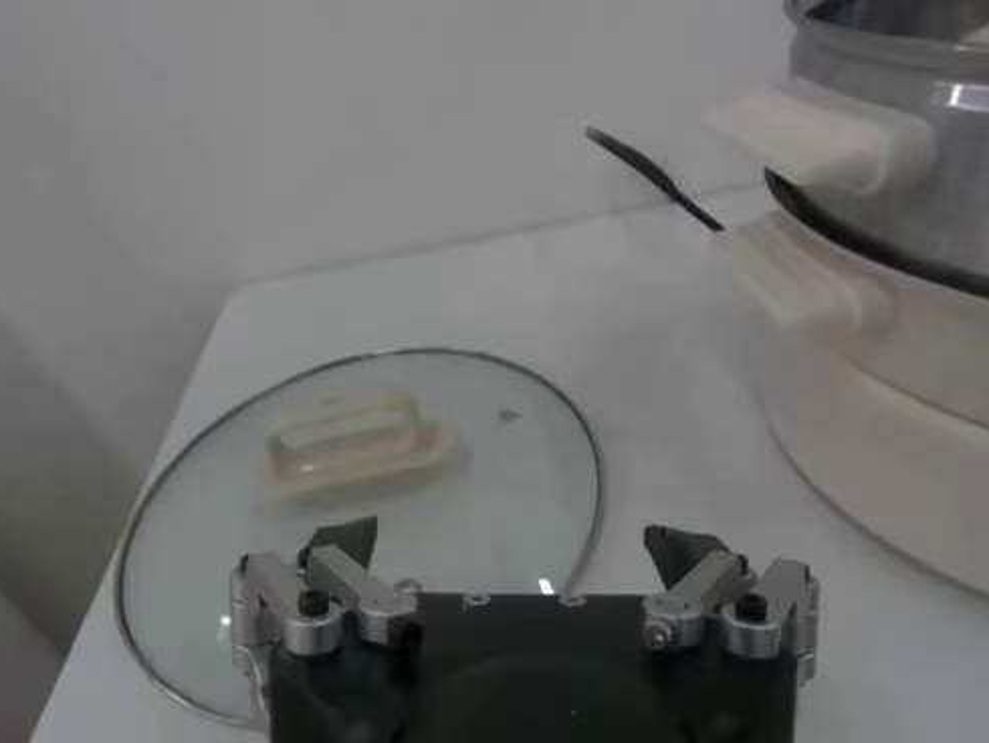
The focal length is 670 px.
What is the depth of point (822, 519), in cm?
33.7
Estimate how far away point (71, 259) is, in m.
0.616
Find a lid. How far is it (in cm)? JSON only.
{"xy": [430, 439], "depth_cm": 38.0}
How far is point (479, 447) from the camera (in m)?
0.412
